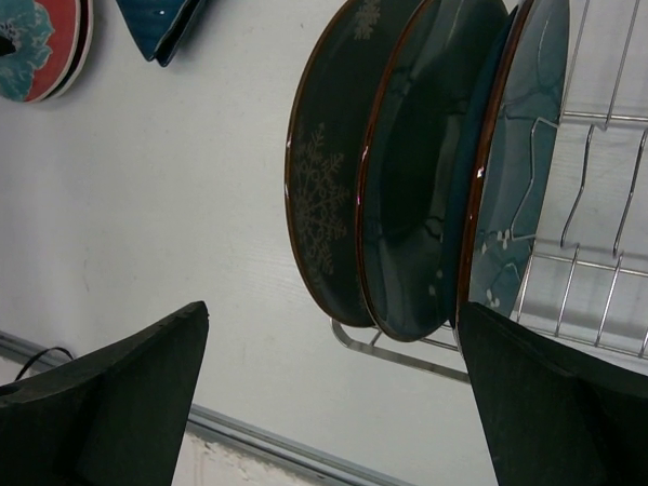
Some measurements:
camera depth of the surface at [298, 477] (millimetres) = 479
camera range to the surface at [75, 57] (millimetres) = 502
estimated depth of the rail near [289, 444] (millimetres) = 485
camera range to the surface at [27, 21] (millimetres) = 526
